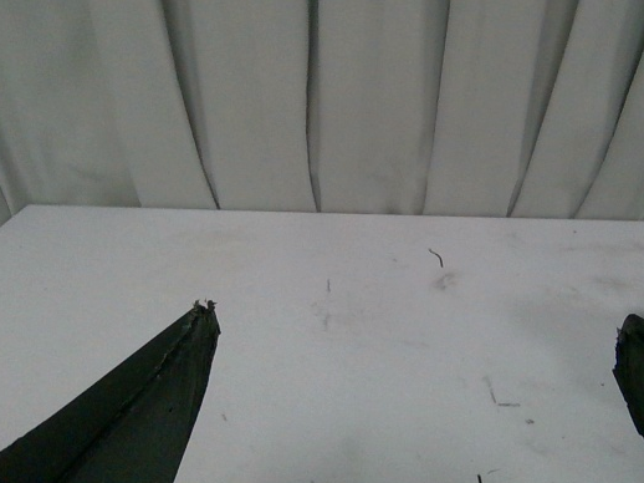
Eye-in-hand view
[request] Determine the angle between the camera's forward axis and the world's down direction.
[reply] 54°.
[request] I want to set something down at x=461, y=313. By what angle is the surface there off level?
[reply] 0°.
